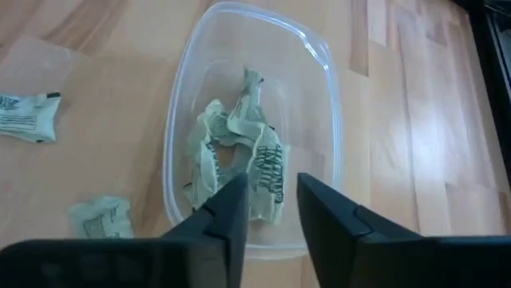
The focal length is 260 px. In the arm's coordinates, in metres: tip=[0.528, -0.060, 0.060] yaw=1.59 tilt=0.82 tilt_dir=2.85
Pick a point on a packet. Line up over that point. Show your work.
Packet: pixel (267, 173)
Where the gripper would land: (238, 210)
Gap right in the picture ~ 0.009 m
Gap up in the picture ~ 0.018 m
Picture right, in the arm's axes = (cos(yaw), sin(yaw)) = (cos(1.59), sin(1.59)) = (-0.019, 1.000)
Picture up, in the arm's axes = (-sin(yaw), cos(yaw)) = (-1.000, -0.019)
Move = gap right * picture right + gap up * picture up = 0.009 * (-0.019, 1.000) + 0.018 * (-1.000, -0.019) = (-0.018, 0.009) m
New position = tip + move = (0.528, -0.060) + (-0.018, 0.009) = (0.510, -0.051) m
Distance to move = sqrt((-0.018)**2 + 0.009**2) = 0.02012 m
Lined up before moving (within 0.02 m)? 0.02012 >= 0.02, so no
